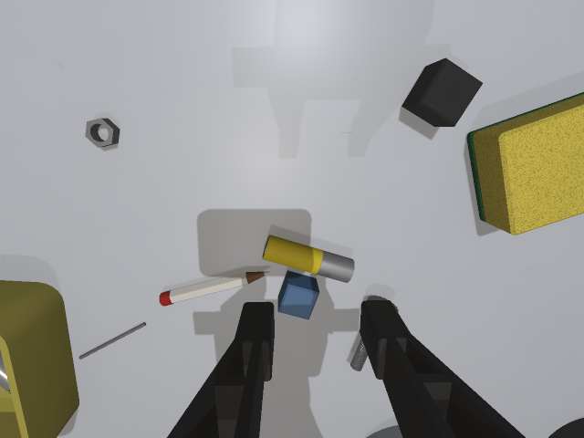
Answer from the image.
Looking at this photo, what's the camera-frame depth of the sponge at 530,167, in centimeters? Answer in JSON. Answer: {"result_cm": 17.7}
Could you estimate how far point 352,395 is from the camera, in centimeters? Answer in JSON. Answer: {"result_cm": 26.8}
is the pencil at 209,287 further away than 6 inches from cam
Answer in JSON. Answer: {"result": true}
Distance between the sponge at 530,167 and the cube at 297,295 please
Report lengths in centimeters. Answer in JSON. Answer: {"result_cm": 16.5}
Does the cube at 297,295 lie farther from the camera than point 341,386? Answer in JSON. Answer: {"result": false}
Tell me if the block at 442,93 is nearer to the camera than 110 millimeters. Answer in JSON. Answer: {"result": false}
